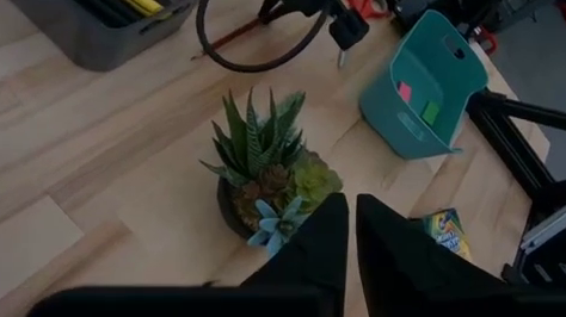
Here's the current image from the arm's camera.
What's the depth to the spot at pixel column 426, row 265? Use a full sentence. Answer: In camera coordinates, the spot at pixel column 426, row 265 has a depth of 6 centimeters.
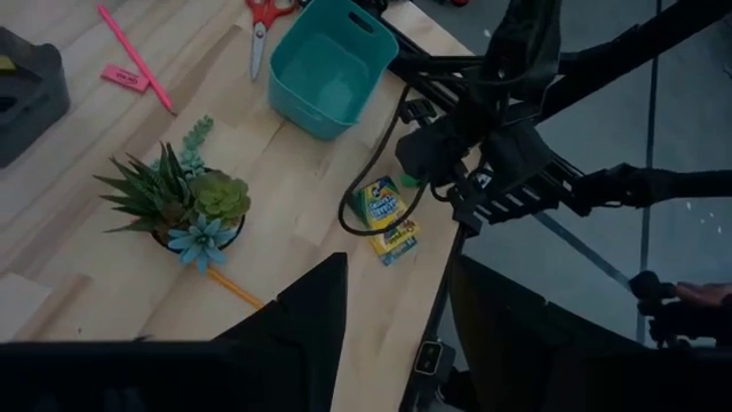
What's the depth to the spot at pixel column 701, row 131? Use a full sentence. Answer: In camera coordinates, the spot at pixel column 701, row 131 has a depth of 337 centimeters.
